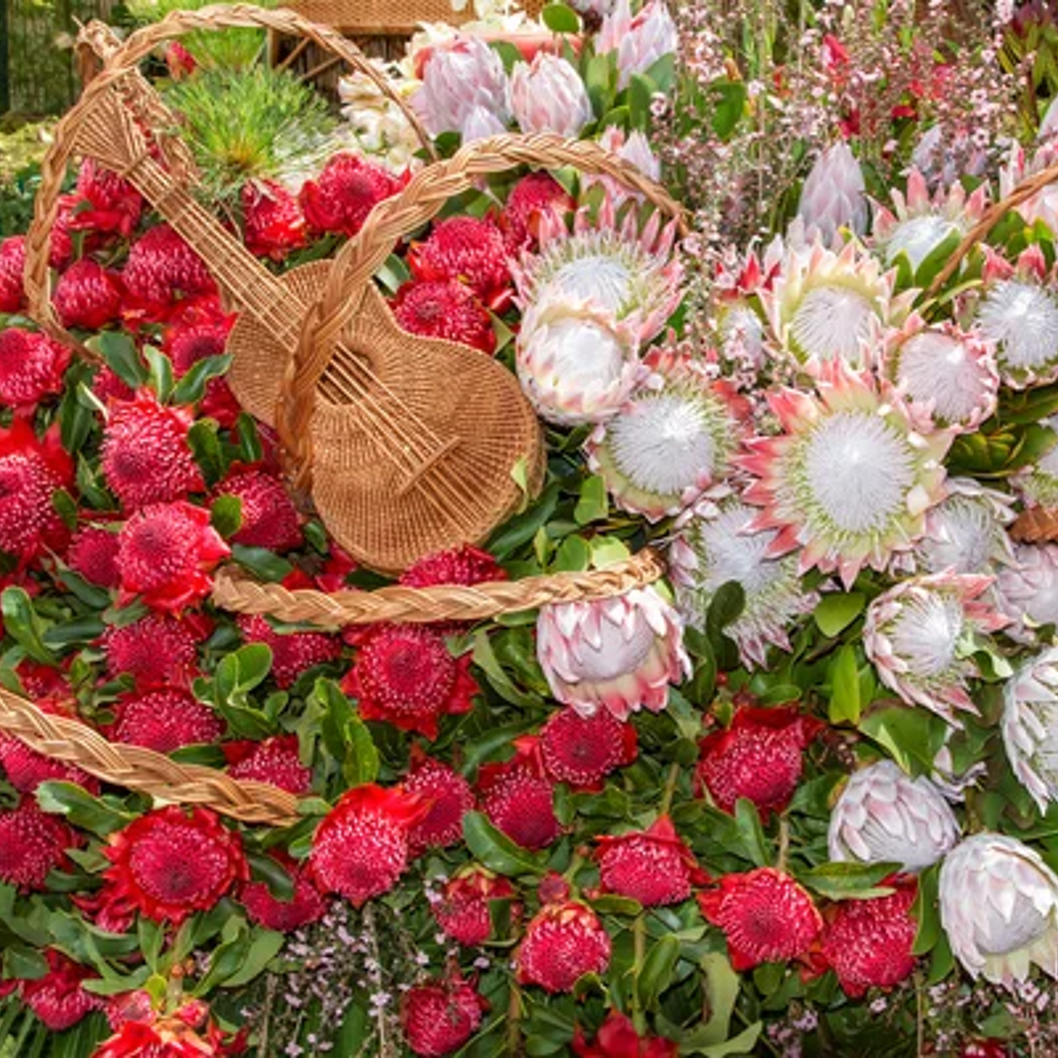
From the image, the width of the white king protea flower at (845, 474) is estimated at 206 millimeters.
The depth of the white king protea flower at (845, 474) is 2060 millimeters.
